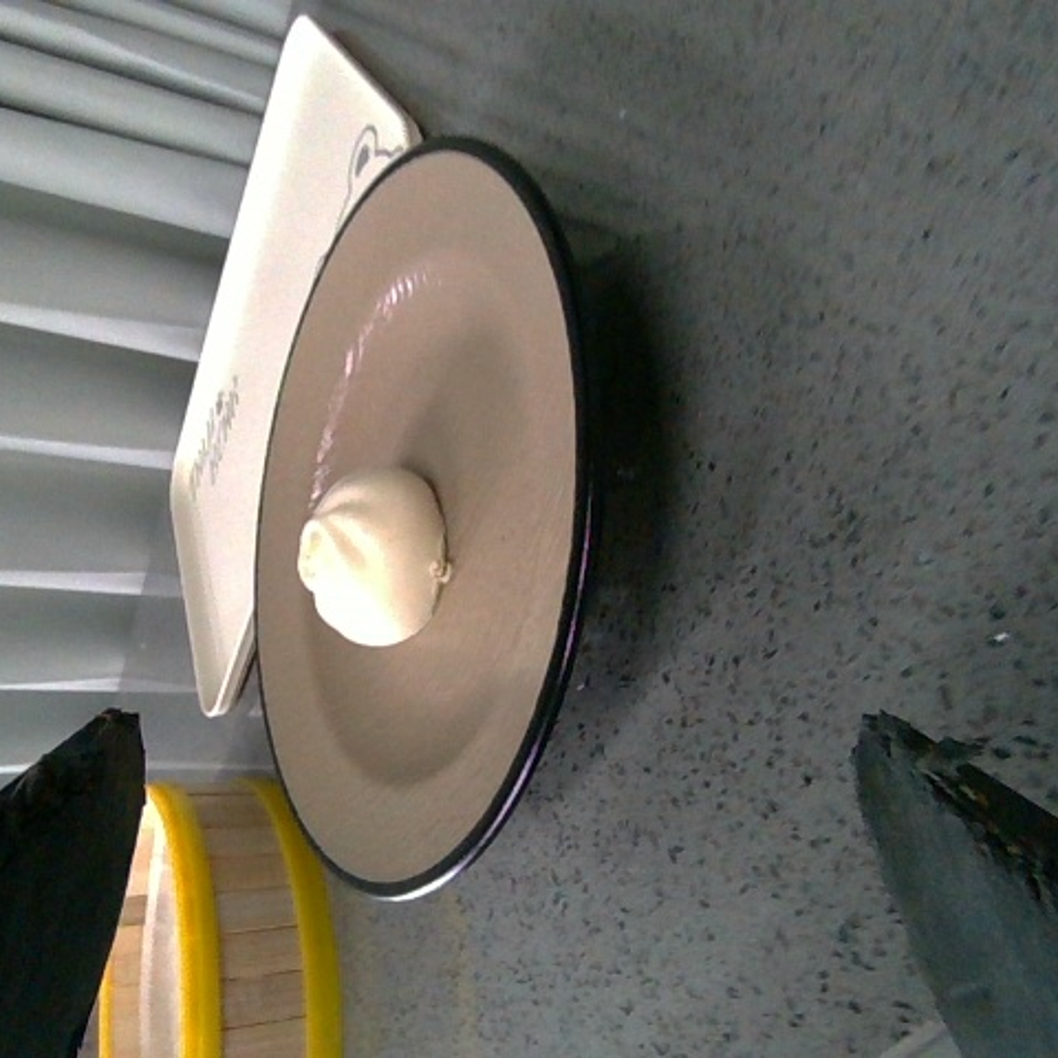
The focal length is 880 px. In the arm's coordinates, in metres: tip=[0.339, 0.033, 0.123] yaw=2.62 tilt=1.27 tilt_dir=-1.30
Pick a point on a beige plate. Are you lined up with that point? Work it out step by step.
Beige plate: at (433, 364)
Spot straight below the gripper: (1020, 741)
Gap right in the image ≈ -0.157 m
Gap up in the image ≈ 0.119 m
Image right, in the arm's axes = (cos(yaw), sin(yaw)) = (cos(2.62), sin(2.62)) = (-0.867, 0.498)
Image up, in the arm's axes = (-sin(yaw), cos(yaw)) = (-0.498, -0.867)
Move = gap right × image right + gap up × image up = -0.157 × (-0.867, 0.498) + 0.119 × (-0.498, -0.867) = (0.077, -0.181) m
Target = tip + move = (0.339, 0.033) + (0.077, -0.181) = (0.416, -0.148) m
Distance to move = √(0.077² + (-0.181)²) = 0.197 m
Lined up (within 0.02 m)? 0.197 ≥ 0.02, so no
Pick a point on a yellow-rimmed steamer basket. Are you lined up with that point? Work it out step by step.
Yellow-rimmed steamer basket: at (221, 968)
Spot straight below the gripper: (1020, 741)
Gap right in the image ≈ -0.293 m
Gap up in the image ≈ -0.099 m
Image right, in the arm's axes = (cos(yaw), sin(yaw)) = (cos(2.62), sin(2.62)) = (-0.867, 0.498)
Image up, in the arm's axes = (-sin(yaw), cos(yaw)) = (-0.498, -0.867)
Move = gap right × image right + gap up × image up = -0.293 × (-0.867, 0.498) + (-0.099) × (-0.498, -0.867) = (0.303, -0.060) m
Target = tip + move = (0.339, 0.033) + (0.303, -0.060) = (0.642, -0.027) m
Distance to move = √(0.303² + (-0.060)²) = 0.309 m
Lined up (within 0.02 m)? 0.309 ≥ 0.02, so no
